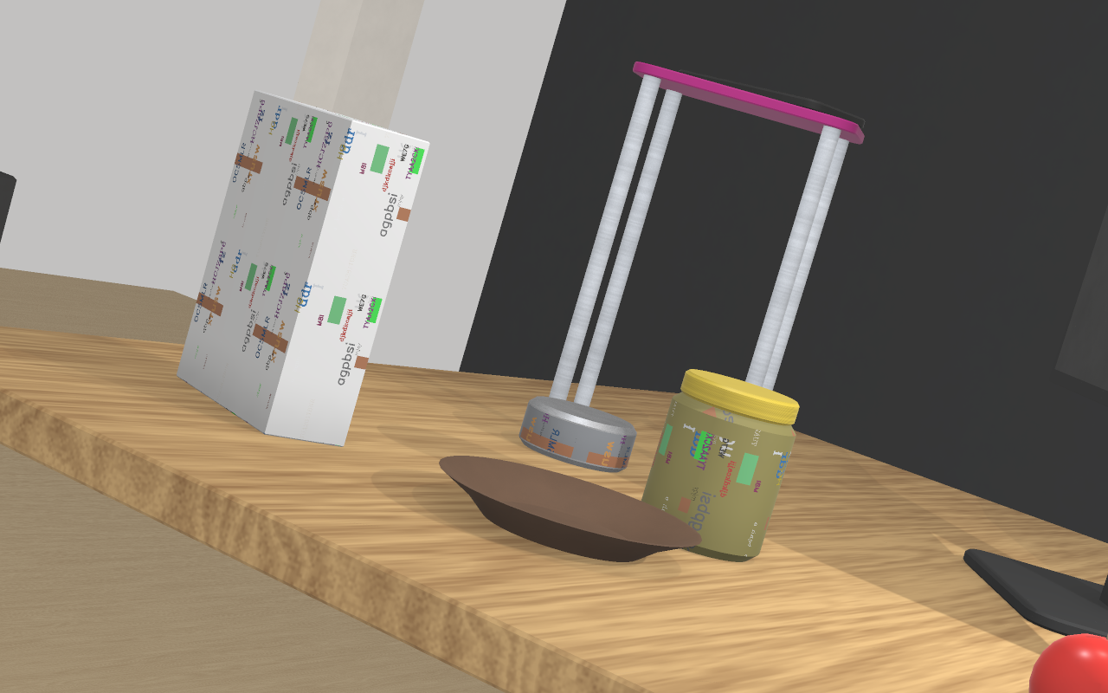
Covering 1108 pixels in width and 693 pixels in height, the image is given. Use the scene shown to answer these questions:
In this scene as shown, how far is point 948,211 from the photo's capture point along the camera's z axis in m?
4.586

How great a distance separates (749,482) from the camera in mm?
1136

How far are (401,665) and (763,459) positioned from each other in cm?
219.7

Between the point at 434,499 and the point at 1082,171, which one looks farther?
the point at 1082,171

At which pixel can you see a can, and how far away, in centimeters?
(577, 434), 133.6 centimeters

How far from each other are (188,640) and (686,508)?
2051 mm

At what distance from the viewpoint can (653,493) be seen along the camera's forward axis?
1.157 metres

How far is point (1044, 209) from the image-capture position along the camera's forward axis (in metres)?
4.330

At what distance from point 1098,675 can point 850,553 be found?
0.415 metres

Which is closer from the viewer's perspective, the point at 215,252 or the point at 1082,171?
the point at 215,252

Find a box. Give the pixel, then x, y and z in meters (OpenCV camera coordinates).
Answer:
(300, 268), at (-0.154, -0.048, 1.115)

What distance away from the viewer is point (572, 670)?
820mm

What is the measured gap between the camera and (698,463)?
1.135 m

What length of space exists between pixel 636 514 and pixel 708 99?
0.480 metres

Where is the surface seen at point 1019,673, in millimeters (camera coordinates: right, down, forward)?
(272, 191, 1069)

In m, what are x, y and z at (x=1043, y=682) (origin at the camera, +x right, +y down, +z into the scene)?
(0.246, 0.169, 0.920)

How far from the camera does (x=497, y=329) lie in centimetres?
621.9

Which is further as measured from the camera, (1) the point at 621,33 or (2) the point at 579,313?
(1) the point at 621,33

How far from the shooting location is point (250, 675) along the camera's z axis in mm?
2950
